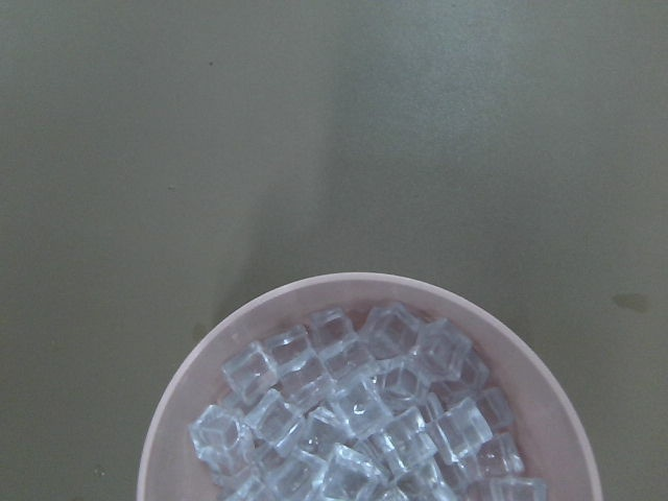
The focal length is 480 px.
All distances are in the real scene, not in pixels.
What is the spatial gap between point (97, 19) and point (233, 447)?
12.94 inches

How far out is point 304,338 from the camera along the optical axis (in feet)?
0.881

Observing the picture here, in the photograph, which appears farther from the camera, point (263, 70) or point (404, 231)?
point (263, 70)

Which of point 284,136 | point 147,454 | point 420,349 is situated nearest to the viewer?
point 147,454

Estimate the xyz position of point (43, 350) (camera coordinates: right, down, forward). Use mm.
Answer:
(-205, 71, 338)

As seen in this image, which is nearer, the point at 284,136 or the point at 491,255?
the point at 491,255

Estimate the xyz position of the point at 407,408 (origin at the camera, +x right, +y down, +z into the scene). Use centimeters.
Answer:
(3.7, 8.3, 24.9)

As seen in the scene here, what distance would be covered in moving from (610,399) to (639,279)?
77mm

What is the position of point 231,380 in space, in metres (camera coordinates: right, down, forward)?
(-0.056, 0.071, 0.261)

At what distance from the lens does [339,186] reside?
33.1 centimetres

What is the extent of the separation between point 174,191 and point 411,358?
0.671 feet

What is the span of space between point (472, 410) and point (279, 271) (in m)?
0.151

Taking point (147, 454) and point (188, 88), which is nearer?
point (147, 454)

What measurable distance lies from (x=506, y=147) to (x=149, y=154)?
250 millimetres

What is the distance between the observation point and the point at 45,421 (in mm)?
331

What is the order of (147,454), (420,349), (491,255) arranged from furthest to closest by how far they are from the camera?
(491,255), (420,349), (147,454)

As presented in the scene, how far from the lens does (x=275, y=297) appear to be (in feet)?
0.746

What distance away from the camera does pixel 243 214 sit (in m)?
0.336

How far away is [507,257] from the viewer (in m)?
0.313

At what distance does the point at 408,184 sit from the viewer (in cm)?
32.6

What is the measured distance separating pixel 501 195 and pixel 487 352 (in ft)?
0.389

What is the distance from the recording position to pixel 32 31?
37.3 centimetres

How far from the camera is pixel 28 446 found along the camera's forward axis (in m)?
0.330
